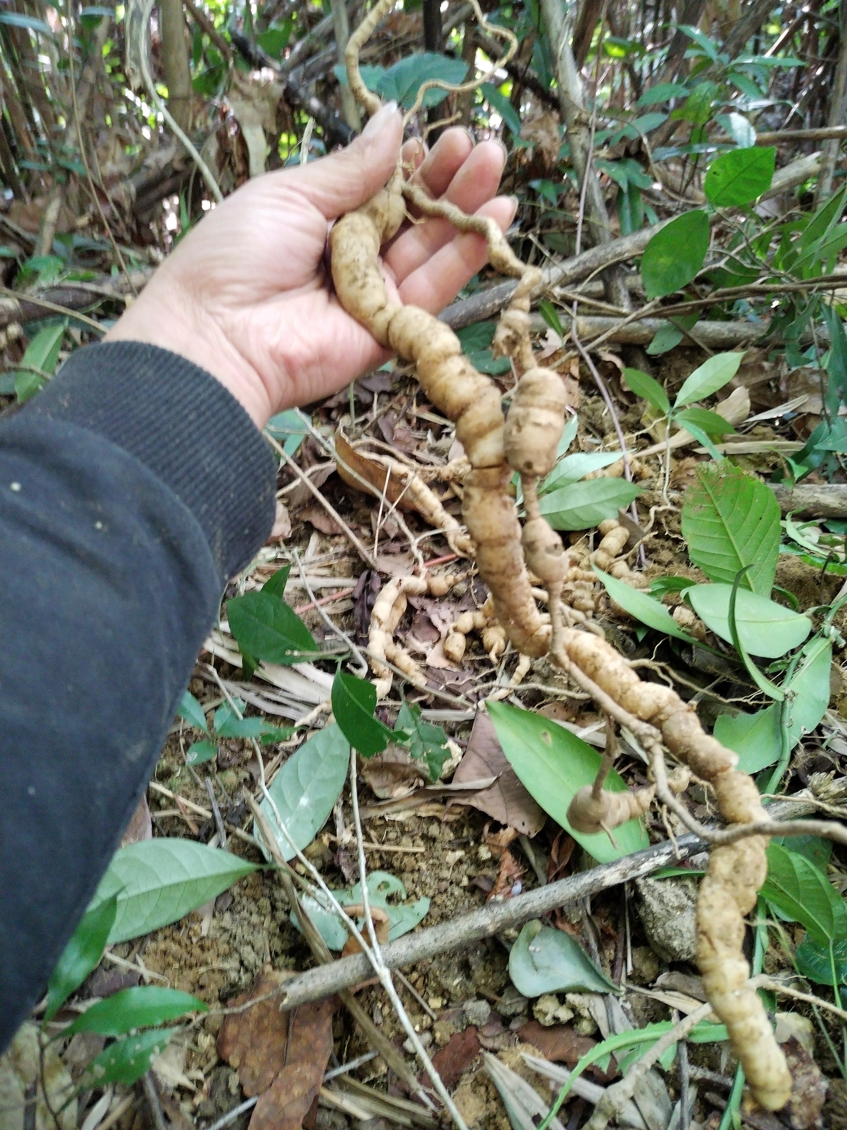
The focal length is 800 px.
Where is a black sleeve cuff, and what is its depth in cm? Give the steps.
Location: (175, 436)
Endpoints: (78, 351), (272, 525)
Apparent size = sqrt((272 - 78)^2 + (525 - 351)^2) = 261 px
Physical size ≈ 9.4 cm
Depth = focal length * physical size / apparent size = 800 * 9.4 / 261 = 28.8 cm
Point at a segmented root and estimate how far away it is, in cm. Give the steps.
Location: (551, 562)
Endpoints: (346, 56), (788, 1092)
Apparent size = sqrt((788 - 346)^2 + (1092 - 56)^2) = 1126 px
Physical size ≈ 39.2 cm
Depth = focal length * physical size / apparent size = 800 * 39.2 / 1126 = 27.9 cm
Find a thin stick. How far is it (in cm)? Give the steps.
Location: (323, 502)
Endpoints: (266, 433), (376, 571)
Apparent size = sqrt((376 - 266)^2 + (571 - 433)^2) = 176 px
Physical size ≈ 9.9 cm
Depth = focal length * physical size / apparent size = 800 * 9.9 / 176 = 45.0 cm
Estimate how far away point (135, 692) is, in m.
0.239
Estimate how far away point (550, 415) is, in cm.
25.4
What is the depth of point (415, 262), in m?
0.390
